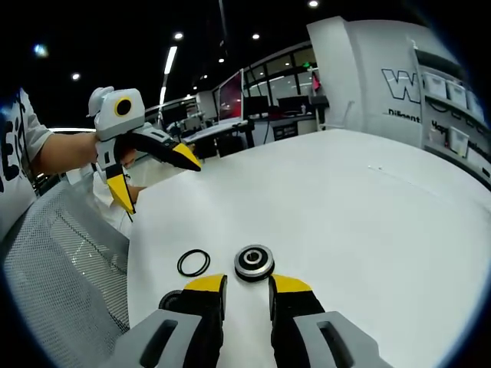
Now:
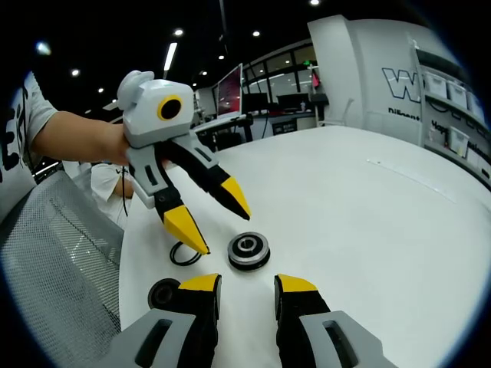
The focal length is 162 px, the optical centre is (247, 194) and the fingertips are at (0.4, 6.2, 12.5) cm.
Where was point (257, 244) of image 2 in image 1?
[262, 257]
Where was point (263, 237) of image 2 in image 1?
[268, 249]
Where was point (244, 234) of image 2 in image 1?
[249, 247]
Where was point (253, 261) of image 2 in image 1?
[259, 273]
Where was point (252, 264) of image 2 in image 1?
[257, 276]
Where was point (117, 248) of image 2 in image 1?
[120, 254]
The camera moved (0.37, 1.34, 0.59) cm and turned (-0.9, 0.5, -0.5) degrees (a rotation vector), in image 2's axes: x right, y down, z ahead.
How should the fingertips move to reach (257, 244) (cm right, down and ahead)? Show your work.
In image 1: (262, 257)
Lens distortion: too large to triangulate
Depth by eye ~ 15.4 cm
Right of the camera ~ 1.0 cm
Down from the camera ~ 5.0 cm
From the fingertips = (right, down, depth) - fingertips = (1.0, 5.0, 15.4) - (0.4, 6.2, 12.5) = (0.6, -1.2, 2.9) cm
Between the fingers? no
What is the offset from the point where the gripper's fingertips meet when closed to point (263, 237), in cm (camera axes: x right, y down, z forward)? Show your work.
In image 1: (268, 249)
Lens distortion: small
With the camera's turn undone = (268, 249) rotated by (0.9, -0.5, 0.5) degrees = (266, 246)
Parallax in y = 246 - 237 = 9 px, too small to triangulate
Depth by eye ~ 16.3 cm
Right of the camera = (x - centre x) * depth / focal length = (263 - 247) * 16.3 / 162 = 1.6 cm
Down from the camera = (y - centre y) * depth / focal length = (237 - 194) * 16.3 / 162 = 4.3 cm
From the fingertips = (right, down, depth) - fingertips = (1.6, 4.3, 16.3) - (0.4, 6.2, 12.5) = (1.2, -1.9, 3.8) cm
Between the fingers? no
